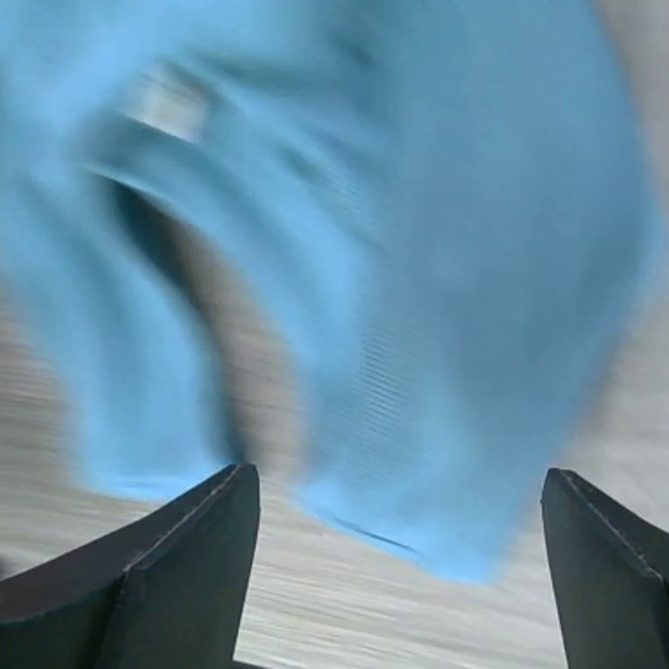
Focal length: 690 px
If the gripper moves 0.24 meters in the direction it points, is it still short of the small white label, or not? Answer in JSON.

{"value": false}

left or right to line up w/ the small white label? Answer in JSON.

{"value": "left"}

